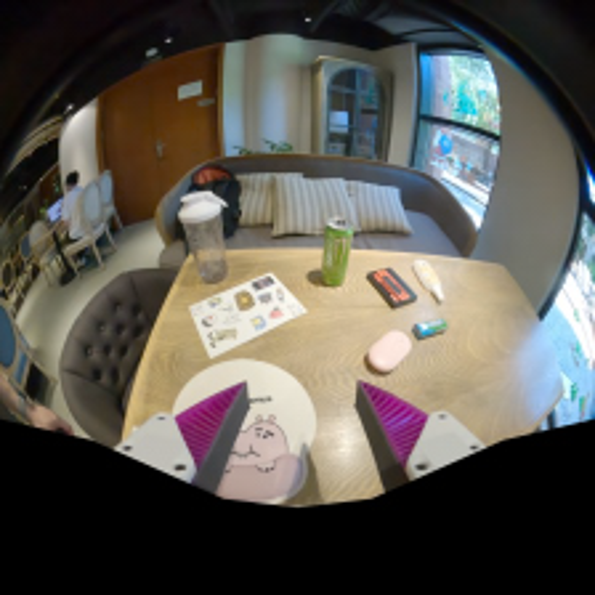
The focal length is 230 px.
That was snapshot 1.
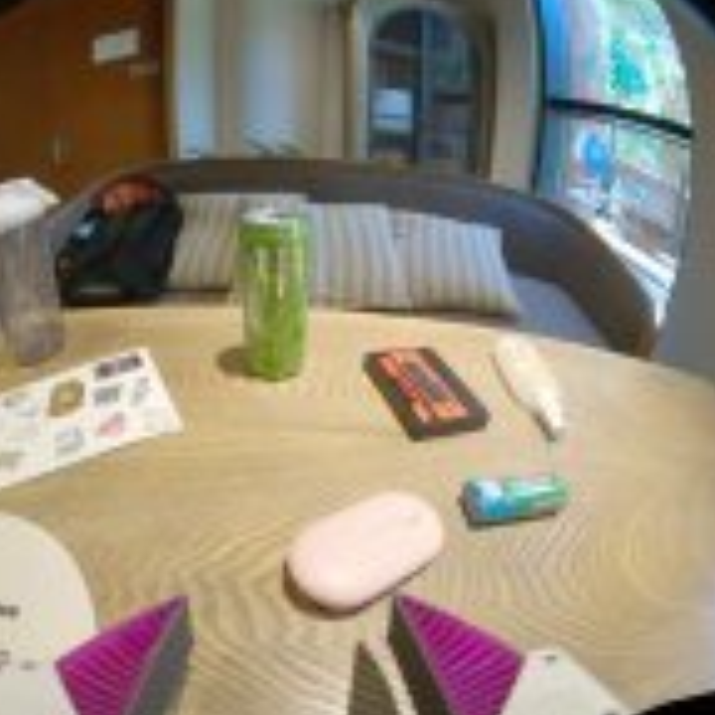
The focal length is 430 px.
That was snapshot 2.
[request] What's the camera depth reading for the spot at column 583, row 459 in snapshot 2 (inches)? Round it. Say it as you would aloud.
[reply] fourteen inches
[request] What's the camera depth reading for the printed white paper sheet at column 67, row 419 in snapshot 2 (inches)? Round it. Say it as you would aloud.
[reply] thirteen inches
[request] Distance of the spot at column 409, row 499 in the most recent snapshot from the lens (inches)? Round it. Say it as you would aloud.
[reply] eleven inches
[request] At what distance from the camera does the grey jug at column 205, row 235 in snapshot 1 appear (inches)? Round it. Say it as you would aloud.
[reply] eighteen inches
